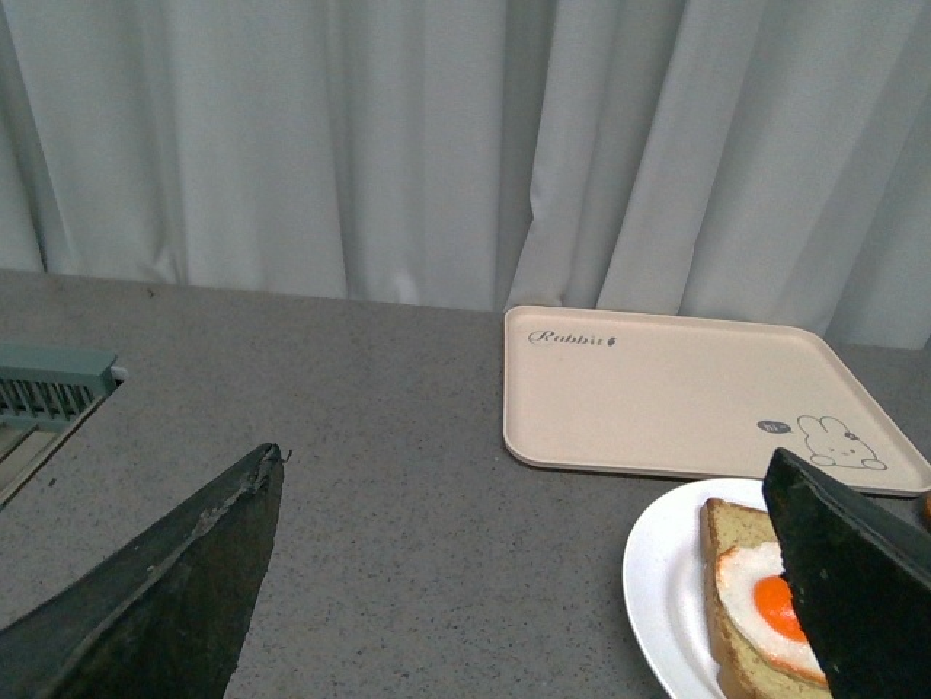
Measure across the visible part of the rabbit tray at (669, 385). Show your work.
True span ≈ 38.4 cm
Edges: (503, 383), (886, 414)
Span in the image = sqrt((886 - 503)^2 + (414 - 383)^2) = 384 px
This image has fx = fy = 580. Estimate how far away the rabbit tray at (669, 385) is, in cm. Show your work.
Depth = focal length * true span / span in the image = 580 * 38.4 / 384 = 58.0 cm
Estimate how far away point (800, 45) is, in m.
0.532
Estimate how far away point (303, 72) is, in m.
0.571
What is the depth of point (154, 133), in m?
0.631
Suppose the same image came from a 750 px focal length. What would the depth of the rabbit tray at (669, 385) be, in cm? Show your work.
Depth = focal length * true span / span in the image = 750 * 38.4 / 384 = 75.0 cm
